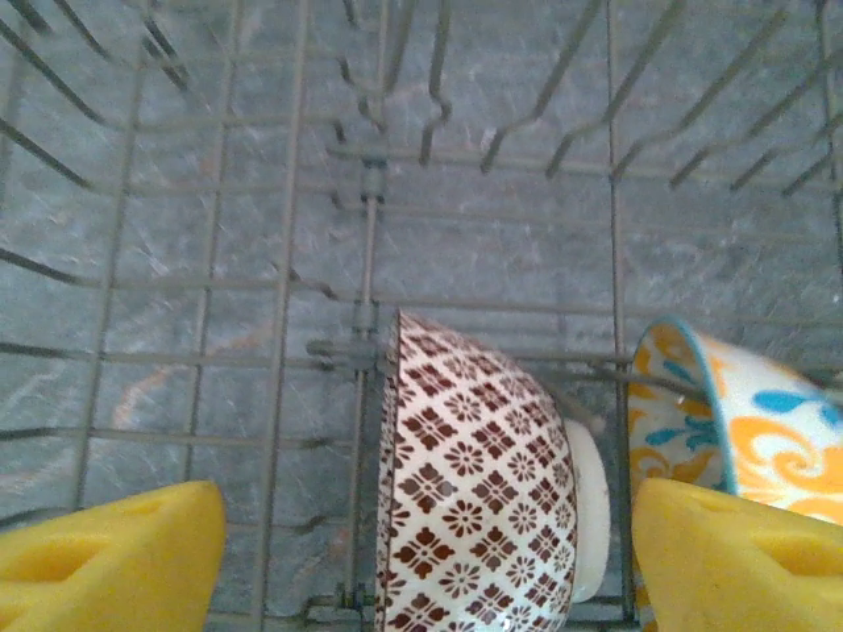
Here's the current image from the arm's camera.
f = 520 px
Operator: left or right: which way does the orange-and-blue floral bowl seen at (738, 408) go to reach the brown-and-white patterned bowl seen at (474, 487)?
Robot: left
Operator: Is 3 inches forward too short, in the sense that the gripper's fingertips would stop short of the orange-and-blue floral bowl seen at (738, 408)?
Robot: no
